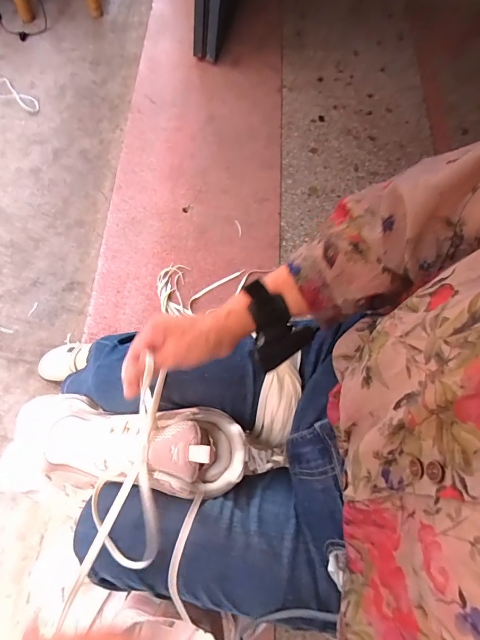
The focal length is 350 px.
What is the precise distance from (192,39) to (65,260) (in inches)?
35.31

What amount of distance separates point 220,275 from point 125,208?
346 mm

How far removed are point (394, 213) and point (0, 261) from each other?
1013 millimetres

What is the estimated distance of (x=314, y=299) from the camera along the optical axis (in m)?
0.340

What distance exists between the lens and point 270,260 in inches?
40.14

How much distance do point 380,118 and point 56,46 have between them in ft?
3.945

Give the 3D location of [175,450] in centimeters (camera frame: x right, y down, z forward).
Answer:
(-6.9, 13.4, 36.9)

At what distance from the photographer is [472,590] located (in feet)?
0.582

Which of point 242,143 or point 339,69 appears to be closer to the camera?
point 242,143

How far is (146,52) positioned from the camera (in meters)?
1.199

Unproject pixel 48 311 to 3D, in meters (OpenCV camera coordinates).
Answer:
(-0.509, -0.024, 0.897)

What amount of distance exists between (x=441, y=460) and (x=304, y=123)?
49.85 inches

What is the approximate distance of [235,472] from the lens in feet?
1.337

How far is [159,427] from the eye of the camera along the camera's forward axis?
1.283 ft

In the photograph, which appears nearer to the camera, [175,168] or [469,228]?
[469,228]

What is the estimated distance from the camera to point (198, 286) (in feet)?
3.151

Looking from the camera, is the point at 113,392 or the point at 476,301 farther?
the point at 113,392

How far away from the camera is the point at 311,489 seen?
1.121 ft

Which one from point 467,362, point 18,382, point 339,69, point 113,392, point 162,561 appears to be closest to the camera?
point 467,362

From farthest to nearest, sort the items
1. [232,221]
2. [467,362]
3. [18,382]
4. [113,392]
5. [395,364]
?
[232,221] → [18,382] → [113,392] → [395,364] → [467,362]

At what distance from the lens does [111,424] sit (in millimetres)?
404

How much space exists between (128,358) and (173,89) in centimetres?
117.0

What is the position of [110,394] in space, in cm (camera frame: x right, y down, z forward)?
(-16.0, 8.9, 42.5)
